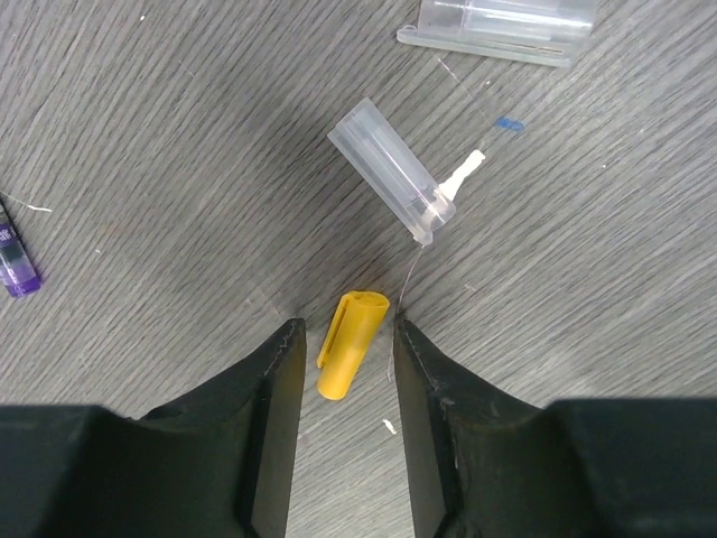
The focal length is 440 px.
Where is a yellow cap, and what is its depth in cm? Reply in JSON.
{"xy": [360, 314], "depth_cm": 13.7}
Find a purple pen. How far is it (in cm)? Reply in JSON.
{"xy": [18, 275], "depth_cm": 14.7}
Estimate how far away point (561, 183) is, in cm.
12.3
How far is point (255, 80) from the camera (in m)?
0.120
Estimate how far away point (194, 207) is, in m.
0.138
